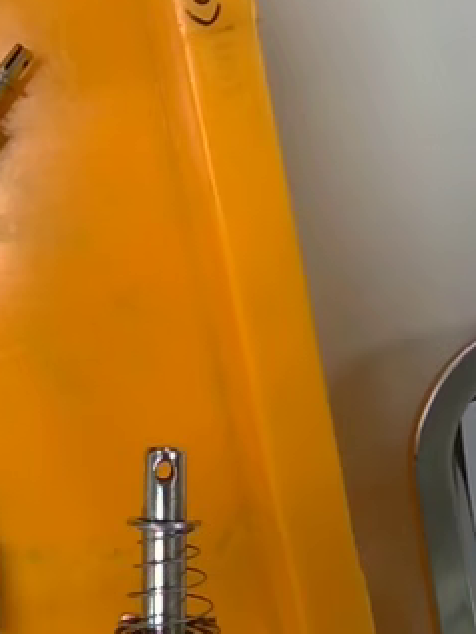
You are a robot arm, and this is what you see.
[request] Can you tell how far the spot at pixel (209, 71) is from the camera?
[reply] about 160 millimeters
[request] Judging from the image, how far is the spot at pixel (342, 131) from the spot at pixel (15, 546)?
[reply] about 158 millimeters
[request] I want to know how far the spot at pixel (179, 1) is from the camera.
[reply] about 157 millimeters
[request] whats closer to the camera the spot at pixel (378, 247) or the spot at pixel (282, 305)
[reply] the spot at pixel (282, 305)
[request] Roughly how far is the spot at pixel (282, 305) from the spot at pixel (95, 109) in the actual scene?
[reply] about 92 millimeters
[request] How far off is the spot at pixel (95, 109) from whoever took this picture?
[reply] about 222 millimeters
